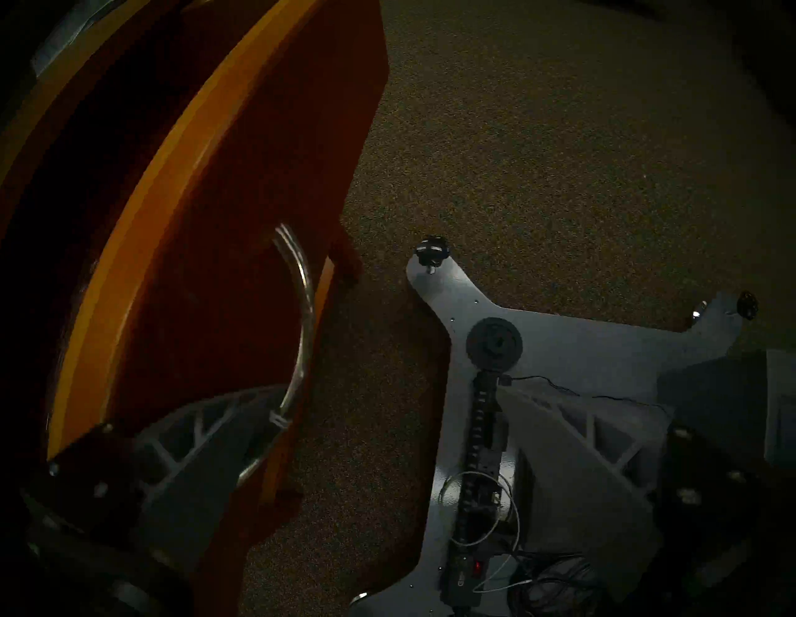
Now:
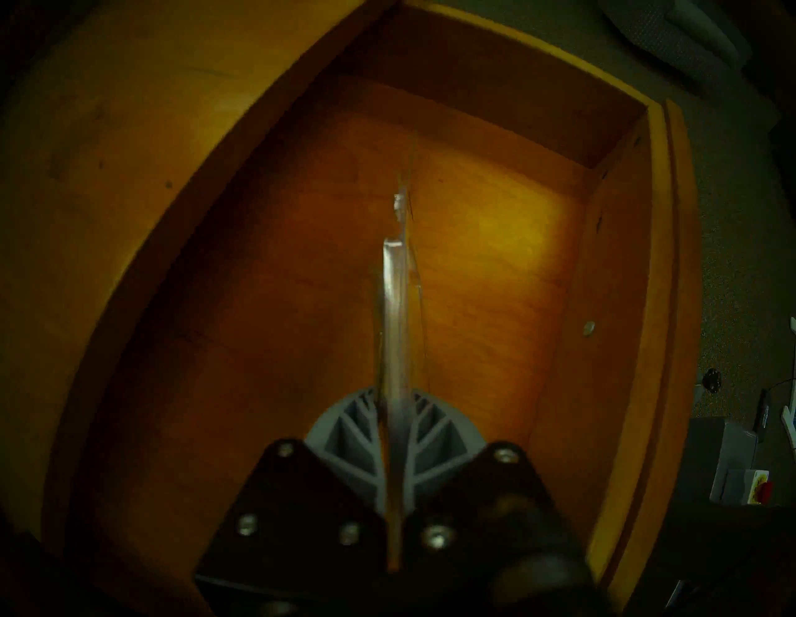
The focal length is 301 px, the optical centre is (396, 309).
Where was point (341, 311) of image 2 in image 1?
hidden
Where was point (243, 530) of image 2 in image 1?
on the gripper
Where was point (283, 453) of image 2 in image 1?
on the gripper
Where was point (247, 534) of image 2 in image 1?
on the gripper
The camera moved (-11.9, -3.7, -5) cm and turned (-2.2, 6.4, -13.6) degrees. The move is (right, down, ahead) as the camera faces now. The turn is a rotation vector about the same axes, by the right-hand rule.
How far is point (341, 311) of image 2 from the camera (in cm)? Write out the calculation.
Same point in image 1: hidden, so can't triangulate
Depth by eye ≈ 18.9 cm
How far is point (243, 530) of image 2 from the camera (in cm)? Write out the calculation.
Same point in image 1: it moves with the camera, so can't triangulate
Depth by eye ≈ 5.6 cm
